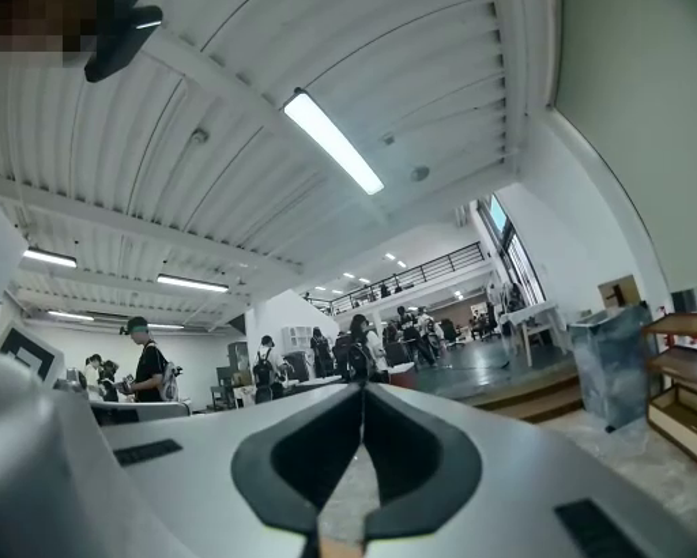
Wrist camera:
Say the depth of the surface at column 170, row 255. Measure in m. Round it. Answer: 2.5
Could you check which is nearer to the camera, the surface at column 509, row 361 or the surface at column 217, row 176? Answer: surface at column 217, row 176
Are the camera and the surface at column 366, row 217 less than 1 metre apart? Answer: Nope.
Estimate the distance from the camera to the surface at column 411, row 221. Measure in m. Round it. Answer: 2.8
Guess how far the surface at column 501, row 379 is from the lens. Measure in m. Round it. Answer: 2.0
